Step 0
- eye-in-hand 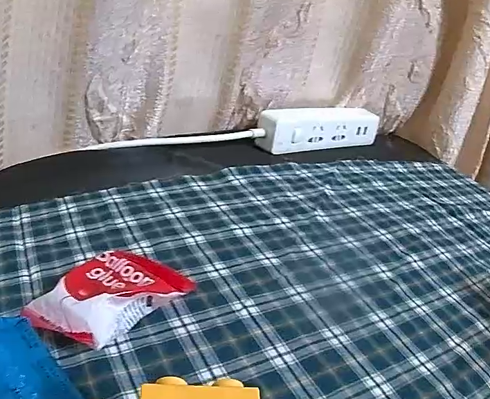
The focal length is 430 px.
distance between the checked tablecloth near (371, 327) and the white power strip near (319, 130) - 31 cm.
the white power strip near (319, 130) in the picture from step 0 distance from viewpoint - 50 cm.
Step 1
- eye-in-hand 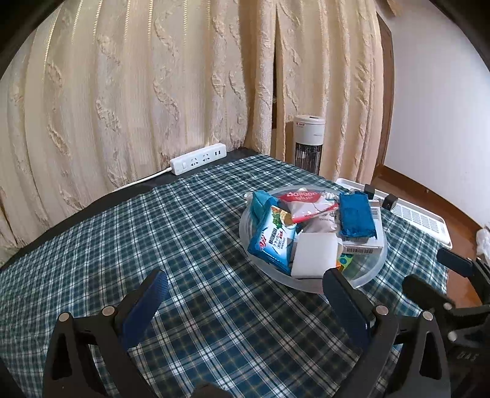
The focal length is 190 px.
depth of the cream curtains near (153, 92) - 37 cm.
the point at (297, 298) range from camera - 21 cm.
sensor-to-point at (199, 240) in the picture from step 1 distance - 30 cm.
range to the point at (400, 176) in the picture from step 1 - 184 cm.
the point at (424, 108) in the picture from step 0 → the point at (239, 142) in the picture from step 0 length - 31 cm.
